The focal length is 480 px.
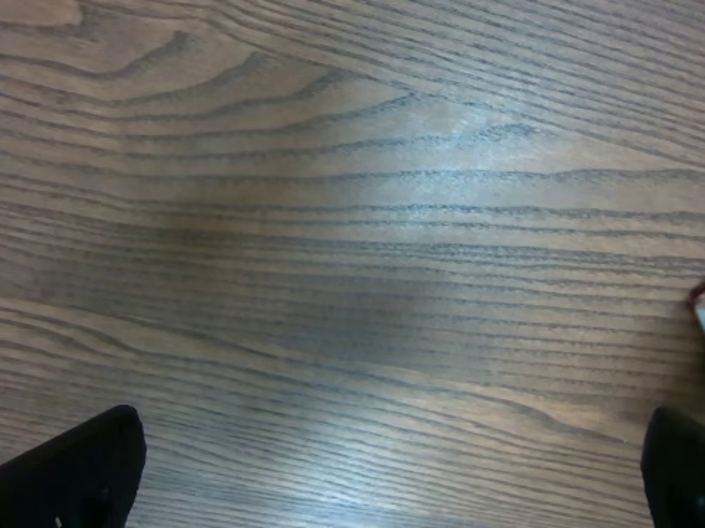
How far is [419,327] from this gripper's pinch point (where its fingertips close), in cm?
12.3

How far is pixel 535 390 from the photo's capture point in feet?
0.726

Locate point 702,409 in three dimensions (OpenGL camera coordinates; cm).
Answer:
(17.6, -7.3, -22.5)

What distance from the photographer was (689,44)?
0.638 ft

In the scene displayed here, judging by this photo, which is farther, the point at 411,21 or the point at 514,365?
the point at 514,365

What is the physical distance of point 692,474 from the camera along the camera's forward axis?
0.069 metres

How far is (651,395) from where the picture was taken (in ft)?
0.732

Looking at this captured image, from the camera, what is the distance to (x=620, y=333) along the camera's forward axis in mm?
217

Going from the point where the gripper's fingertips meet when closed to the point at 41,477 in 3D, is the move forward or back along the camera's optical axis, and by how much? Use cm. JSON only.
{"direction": "back", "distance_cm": 2.2}

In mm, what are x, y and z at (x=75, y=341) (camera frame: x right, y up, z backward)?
(-119, -33, -214)

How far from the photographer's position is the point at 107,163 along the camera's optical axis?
0.658 feet

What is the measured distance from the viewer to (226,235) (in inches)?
8.13

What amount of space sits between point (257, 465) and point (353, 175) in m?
0.141

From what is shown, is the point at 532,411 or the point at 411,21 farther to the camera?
the point at 532,411

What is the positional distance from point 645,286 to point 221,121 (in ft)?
0.666

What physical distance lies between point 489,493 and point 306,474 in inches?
3.58

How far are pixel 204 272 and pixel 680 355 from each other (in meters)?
0.227

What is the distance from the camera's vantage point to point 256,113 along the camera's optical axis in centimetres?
19.8

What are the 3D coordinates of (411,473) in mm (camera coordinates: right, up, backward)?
(29, -101, -228)

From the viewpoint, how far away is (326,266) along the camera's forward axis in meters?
0.209

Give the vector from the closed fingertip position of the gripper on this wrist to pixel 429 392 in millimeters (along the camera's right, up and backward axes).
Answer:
(30, -26, -126)

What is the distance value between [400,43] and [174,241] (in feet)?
0.410

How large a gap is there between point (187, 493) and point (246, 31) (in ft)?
0.677

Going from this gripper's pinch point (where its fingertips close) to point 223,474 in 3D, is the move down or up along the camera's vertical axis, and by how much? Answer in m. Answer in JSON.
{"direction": "down", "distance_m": 0.064}
